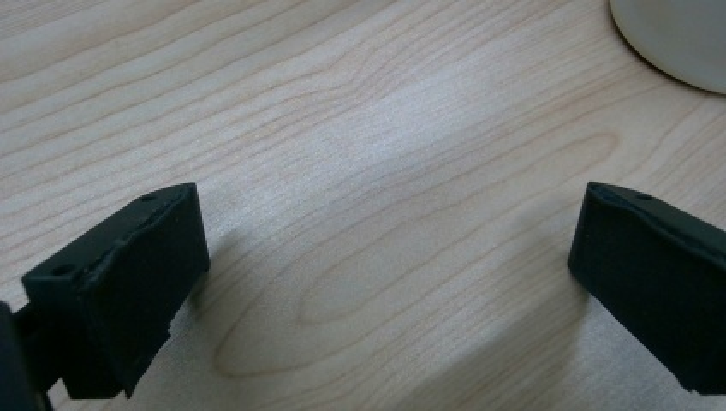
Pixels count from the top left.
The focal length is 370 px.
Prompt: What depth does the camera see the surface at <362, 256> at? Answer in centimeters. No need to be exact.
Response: 10 centimeters

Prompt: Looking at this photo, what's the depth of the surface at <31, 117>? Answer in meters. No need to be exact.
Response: 0.11 meters

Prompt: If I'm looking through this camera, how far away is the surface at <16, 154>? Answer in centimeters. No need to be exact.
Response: 11 centimeters

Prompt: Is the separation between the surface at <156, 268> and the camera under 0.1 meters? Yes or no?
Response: Yes

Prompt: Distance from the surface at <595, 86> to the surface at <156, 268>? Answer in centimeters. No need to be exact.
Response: 13 centimeters

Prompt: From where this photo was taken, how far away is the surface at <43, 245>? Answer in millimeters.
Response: 96 millimeters

